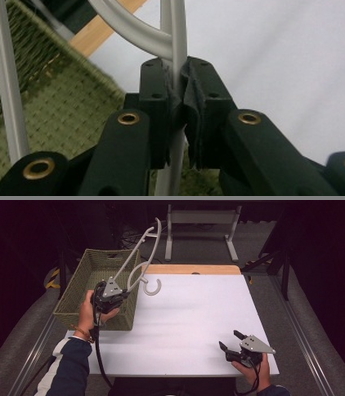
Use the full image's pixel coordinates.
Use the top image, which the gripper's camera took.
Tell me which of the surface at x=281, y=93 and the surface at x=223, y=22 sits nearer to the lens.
The surface at x=281, y=93.
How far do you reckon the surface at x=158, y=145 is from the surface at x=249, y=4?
0.322 m.
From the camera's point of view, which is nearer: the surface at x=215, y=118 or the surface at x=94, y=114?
The surface at x=215, y=118.
